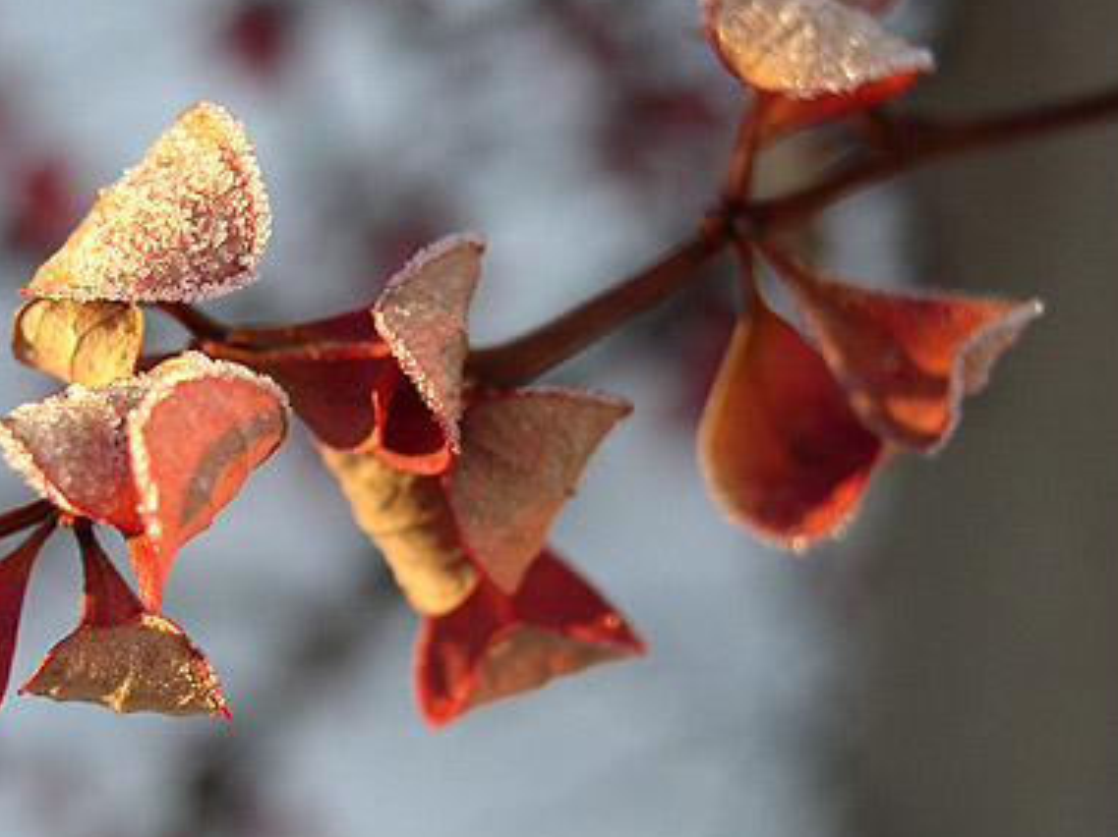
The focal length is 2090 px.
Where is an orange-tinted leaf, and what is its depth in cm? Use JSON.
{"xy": [904, 349], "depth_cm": 13.1}
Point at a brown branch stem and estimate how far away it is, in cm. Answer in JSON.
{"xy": [556, 331], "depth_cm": 13.1}
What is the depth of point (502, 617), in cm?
13.5
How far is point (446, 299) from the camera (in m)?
0.117
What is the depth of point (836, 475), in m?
0.139
